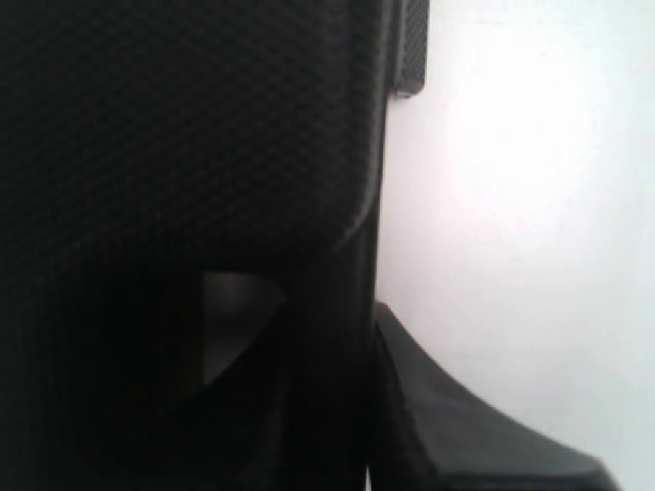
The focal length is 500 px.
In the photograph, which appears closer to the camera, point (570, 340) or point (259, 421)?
point (259, 421)

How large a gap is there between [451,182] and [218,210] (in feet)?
0.229

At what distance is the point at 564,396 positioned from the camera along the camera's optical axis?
0.129 m

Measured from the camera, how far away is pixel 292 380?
8.1cm

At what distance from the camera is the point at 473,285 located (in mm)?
125

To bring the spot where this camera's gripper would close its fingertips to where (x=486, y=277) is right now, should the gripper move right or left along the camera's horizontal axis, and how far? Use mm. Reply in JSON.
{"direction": "right", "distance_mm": 38}

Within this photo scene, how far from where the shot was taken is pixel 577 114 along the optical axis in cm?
11.7

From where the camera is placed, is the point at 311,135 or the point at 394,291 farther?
the point at 394,291

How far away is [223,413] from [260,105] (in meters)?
0.042

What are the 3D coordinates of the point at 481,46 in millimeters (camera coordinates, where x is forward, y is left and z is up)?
(115, -35, 40)

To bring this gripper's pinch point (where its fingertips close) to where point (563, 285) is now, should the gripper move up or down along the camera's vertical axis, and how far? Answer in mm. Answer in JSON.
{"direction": "up", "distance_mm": 19}

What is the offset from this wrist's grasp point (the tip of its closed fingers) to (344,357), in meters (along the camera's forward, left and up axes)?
(-0.036, -0.001, 0.012)

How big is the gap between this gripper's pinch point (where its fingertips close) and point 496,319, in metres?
0.043

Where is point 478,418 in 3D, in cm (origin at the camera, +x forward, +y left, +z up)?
(7.0, -2.1, -2.6)

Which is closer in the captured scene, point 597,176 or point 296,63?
point 296,63

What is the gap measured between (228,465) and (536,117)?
10.0 centimetres

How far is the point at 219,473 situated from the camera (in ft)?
0.168

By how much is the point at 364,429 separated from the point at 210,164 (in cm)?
4.0

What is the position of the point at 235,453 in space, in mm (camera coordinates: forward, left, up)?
(56, 10, -25)

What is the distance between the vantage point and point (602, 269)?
0.123 metres

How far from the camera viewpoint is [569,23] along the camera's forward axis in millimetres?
113

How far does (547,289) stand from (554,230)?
15mm

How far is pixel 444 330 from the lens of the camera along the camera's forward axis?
0.419ft

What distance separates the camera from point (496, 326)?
0.127m

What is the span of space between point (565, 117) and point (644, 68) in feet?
0.064
